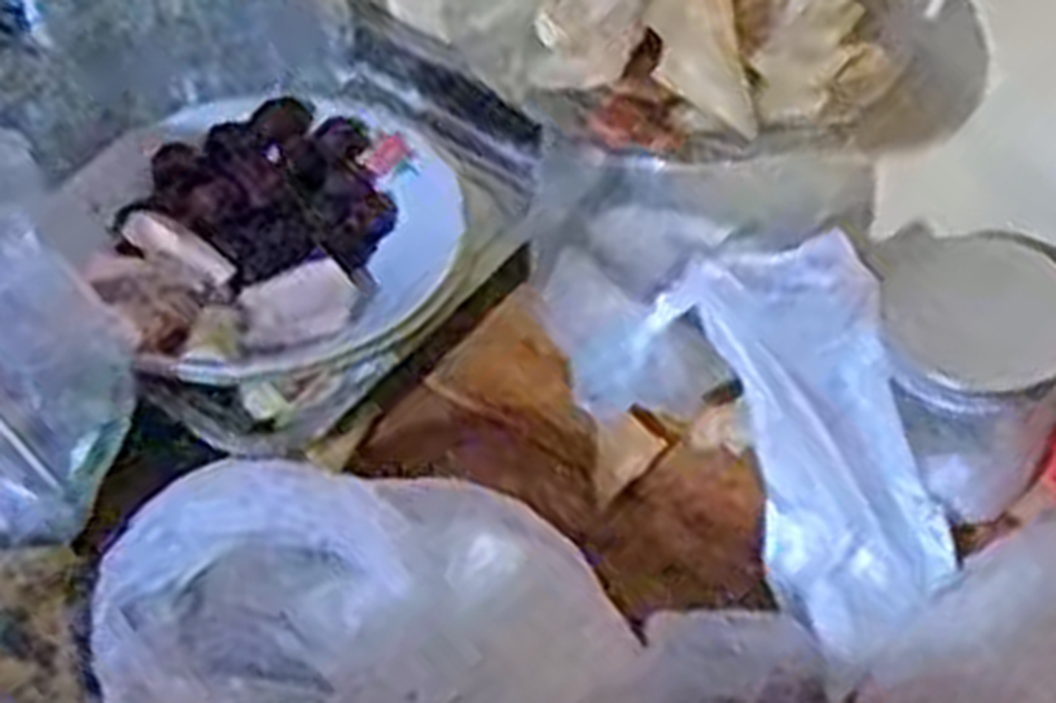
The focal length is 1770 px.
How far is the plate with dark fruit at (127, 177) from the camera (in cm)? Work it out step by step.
Edges: (48, 218), (471, 218)
Real span ~ 21.6 cm
Span in the image = 471 - 48 = 423 px
Depth = focal length * real span / span in the image = 1770 * 21.6 / 423 = 90.4 cm
